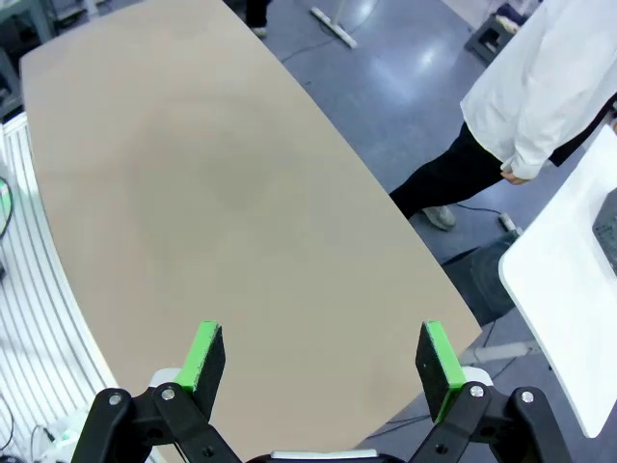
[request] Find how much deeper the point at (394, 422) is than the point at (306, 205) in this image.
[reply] 0.7 m.
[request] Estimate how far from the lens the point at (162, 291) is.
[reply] 0.5 m.
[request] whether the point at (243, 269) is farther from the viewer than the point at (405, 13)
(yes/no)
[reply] No.
